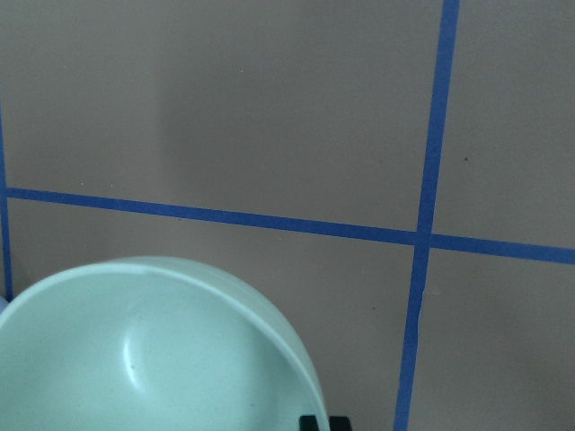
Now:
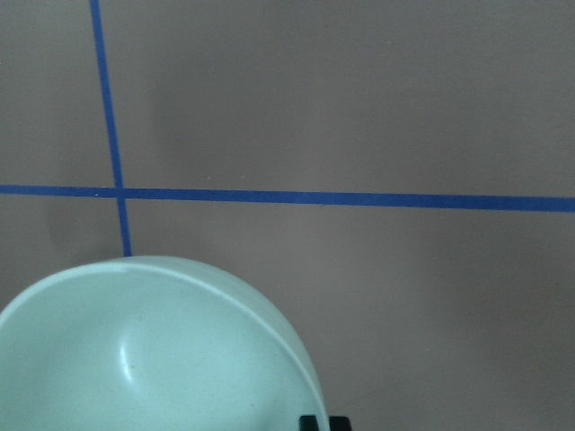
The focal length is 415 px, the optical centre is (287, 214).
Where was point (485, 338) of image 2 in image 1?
[325, 353]
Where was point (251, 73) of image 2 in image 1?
[129, 88]
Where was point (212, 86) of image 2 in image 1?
[95, 97]
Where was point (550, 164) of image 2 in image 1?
[379, 195]
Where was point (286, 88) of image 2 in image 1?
[159, 105]
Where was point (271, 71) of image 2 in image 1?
[147, 88]
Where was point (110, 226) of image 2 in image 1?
out of view
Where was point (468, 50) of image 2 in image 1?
[313, 85]
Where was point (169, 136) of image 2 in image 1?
[56, 141]
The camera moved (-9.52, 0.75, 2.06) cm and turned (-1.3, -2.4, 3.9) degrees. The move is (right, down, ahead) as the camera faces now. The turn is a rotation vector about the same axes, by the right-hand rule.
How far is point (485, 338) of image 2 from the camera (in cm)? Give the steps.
Match in image 1: (325, 353)
Lens distortion: small
With the camera's turn undone = (325, 353) rotated by (1.3, 2.4, -3.9) degrees = (351, 340)
Shift in x = 351 - 485 = -134 px
Pixels from centre = 351 - 287 = 64 px
Depth = (focal length * move right - pixels from centre * move ahead) / shift = (415 * (-9.52) - 64 * 2.06) / (-134) = (-3950.8 - 131.84) / (-134) = -4082.64 / (-134) = 30.5 cm
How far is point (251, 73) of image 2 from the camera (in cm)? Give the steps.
Match in image 1: (129, 88)
Lens distortion: small
With the camera's turn undone = (129, 88) rotated by (1.3, 2.4, -3.9) degrees = (139, 90)
Shift in x = 139 - 251 = -112 px
Pixels from centre = 139 - 287 = -148 px
Depth = (focal length * move right - pixels from centre * move ahead) / shift = (415 * (-9.52) - (-148) * 2.06) / (-112) = (-3950.8 - (-304.88)) / (-112) = -3645.92 / (-112) = 32.6 cm
